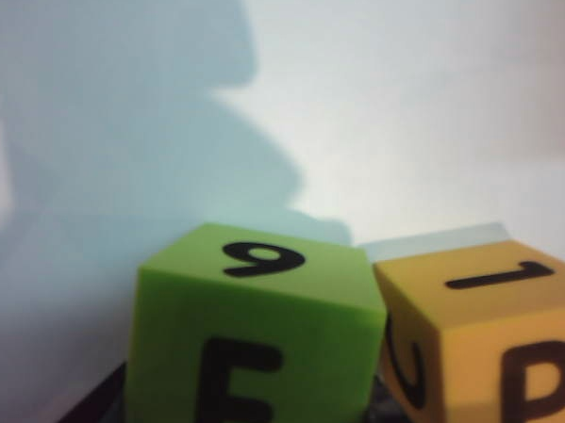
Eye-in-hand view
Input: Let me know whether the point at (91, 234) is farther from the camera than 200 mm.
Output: no
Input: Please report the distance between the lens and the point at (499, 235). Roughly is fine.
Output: about 148 mm
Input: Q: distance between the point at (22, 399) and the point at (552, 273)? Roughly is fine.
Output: about 168 mm
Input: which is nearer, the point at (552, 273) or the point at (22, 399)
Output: the point at (552, 273)
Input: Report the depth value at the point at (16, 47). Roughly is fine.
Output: about 121 mm
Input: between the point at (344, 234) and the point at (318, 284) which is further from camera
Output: the point at (344, 234)
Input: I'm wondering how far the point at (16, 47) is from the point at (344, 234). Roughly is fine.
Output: about 111 mm
